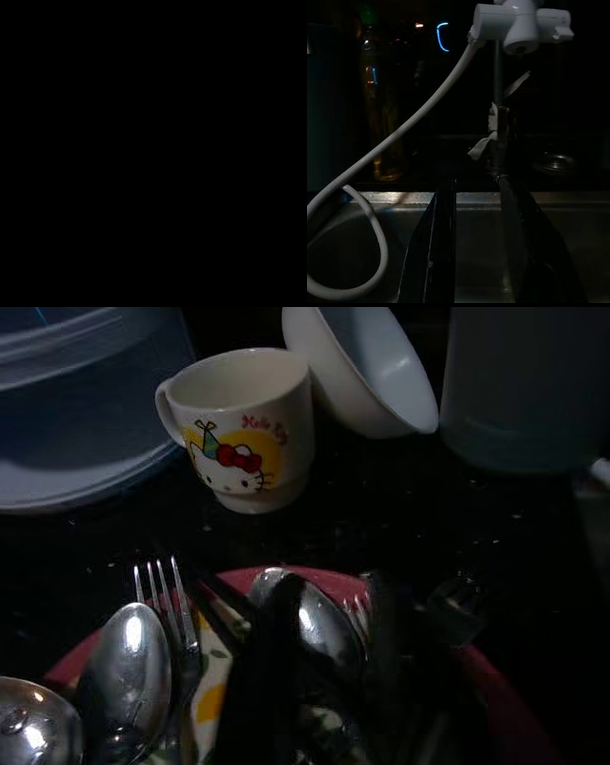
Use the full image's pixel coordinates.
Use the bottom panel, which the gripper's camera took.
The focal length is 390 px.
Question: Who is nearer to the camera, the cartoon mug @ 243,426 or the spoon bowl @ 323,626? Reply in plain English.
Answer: Depth-wise, of the cartoon mug @ 243,426 and the spoon bowl @ 323,626, the nearer is the spoon bowl.

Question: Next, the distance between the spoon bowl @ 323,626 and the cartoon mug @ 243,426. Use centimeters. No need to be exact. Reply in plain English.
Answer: The estimated distance from the cartoon mug @ 243,426 to the spoon bowl @ 323,626 is 12 cm.

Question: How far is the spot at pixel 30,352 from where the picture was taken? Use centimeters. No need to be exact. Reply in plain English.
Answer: Relative to the camera, the spot at pixel 30,352 sits at a depth of 22 cm.

